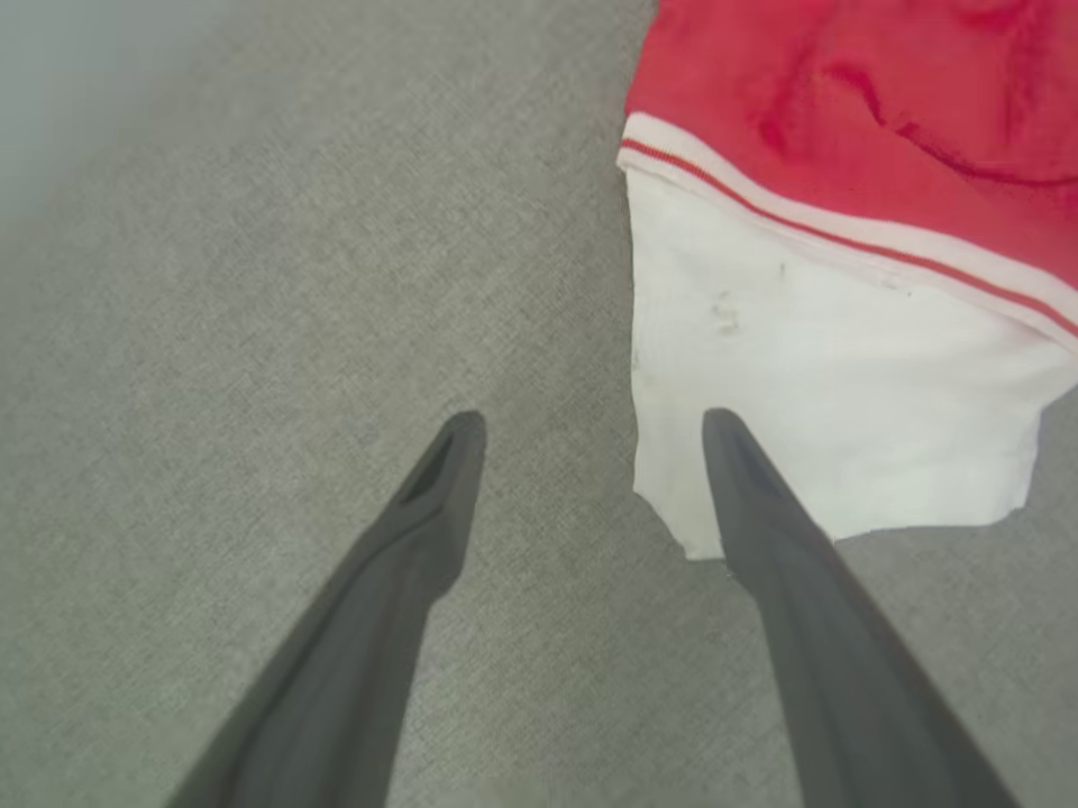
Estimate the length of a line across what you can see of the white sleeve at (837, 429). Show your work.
True size ≈ 13.2 cm
Edges: (631, 348), (1024, 503)
Size in the image = sqrt((1024 - 631)^2 + (503 - 348)^2) = 422 px
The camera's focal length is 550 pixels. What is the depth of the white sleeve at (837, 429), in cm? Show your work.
Distance from the camera = focal length * true size / size in the image = 550 * 13.2 / 422 = 17.2 cm
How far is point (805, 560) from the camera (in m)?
0.072
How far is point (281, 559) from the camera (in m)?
0.183
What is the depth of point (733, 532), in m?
0.086
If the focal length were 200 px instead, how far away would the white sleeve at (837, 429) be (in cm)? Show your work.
Distance from the camera = focal length * true size / size in the image = 200 * 13.2 / 422 = 6.3 cm
